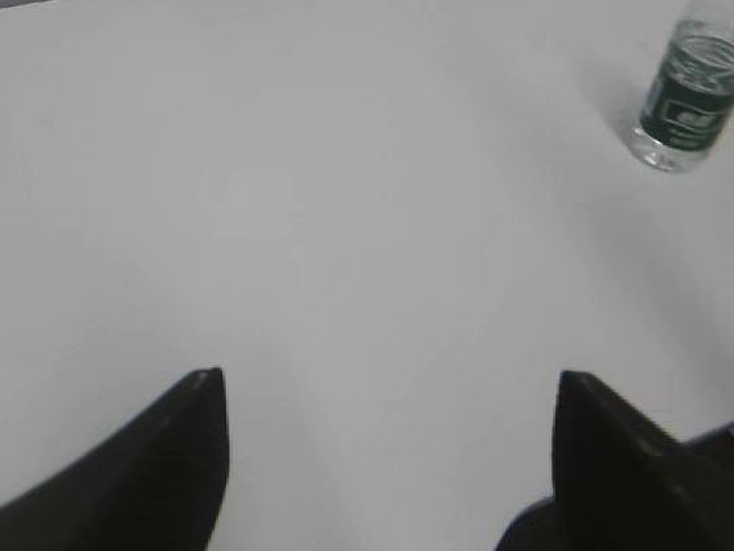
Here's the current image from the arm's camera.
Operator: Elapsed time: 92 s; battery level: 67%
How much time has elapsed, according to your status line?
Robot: 92 s
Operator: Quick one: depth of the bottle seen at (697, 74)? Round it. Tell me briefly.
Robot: Close to 44 cm.
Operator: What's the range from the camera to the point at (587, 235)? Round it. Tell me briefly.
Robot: It's roughly 47 cm from the lens.
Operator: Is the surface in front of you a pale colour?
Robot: Yes, the surface is a pale grey or white.
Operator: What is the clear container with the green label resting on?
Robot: It is resting on the pale, flat surface.
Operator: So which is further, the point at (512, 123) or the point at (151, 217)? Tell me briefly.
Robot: The point at (512, 123) is the farther one.
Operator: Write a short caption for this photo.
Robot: Wrist view of a mostly bare tabletop
